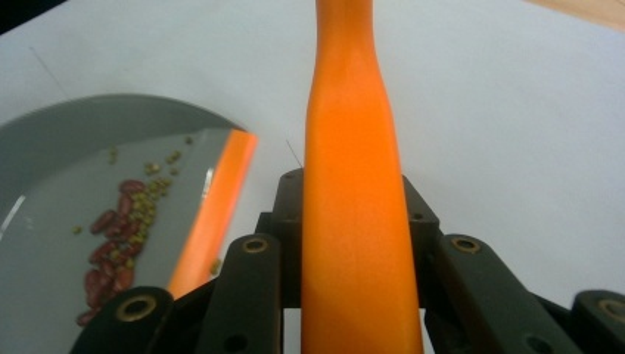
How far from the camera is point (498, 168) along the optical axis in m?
0.178

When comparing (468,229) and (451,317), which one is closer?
(451,317)

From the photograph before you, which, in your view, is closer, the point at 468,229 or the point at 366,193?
the point at 366,193

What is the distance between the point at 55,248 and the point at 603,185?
31.0cm

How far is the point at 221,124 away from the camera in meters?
0.223

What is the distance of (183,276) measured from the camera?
0.170m

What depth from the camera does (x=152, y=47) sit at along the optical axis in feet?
0.908

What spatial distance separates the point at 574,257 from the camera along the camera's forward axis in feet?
0.495

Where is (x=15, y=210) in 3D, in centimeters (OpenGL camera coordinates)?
(-19.5, -2.2, -20.9)

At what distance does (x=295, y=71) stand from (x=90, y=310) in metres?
0.196

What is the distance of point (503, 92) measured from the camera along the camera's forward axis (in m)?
0.206

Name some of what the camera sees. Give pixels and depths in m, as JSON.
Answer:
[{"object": "orange brush handle", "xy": [354, 183], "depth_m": 0.076}]

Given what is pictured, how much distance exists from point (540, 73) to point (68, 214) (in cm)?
31.9

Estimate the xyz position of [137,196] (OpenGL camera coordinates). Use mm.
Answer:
(-110, -13, -201)

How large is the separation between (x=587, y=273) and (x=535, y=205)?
0.037 m

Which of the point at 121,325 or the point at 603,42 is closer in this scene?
the point at 121,325

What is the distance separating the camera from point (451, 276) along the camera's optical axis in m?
0.064

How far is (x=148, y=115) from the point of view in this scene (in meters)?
0.237
